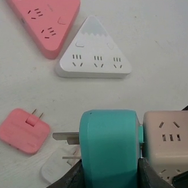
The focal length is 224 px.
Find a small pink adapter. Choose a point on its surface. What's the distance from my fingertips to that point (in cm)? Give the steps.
Where the fingertips would meet: pixel (114, 160), depth ≈ 14.8 cm
Small pink adapter: pixel (24, 131), depth ≈ 33.6 cm
Ahead = object depth − fingertip depth = 33.6 − 14.8 = 18.8 cm
Right of the fingertips ≈ -14.6 cm
Down from the fingertips ≈ -1.3 cm
Distance = √(ahead² + right² + down²) = √(18.8² + (-14.6)² + (-1.3)²) = 23.8 cm
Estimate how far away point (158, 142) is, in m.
0.188
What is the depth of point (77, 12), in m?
0.437
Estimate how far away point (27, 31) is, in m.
0.405
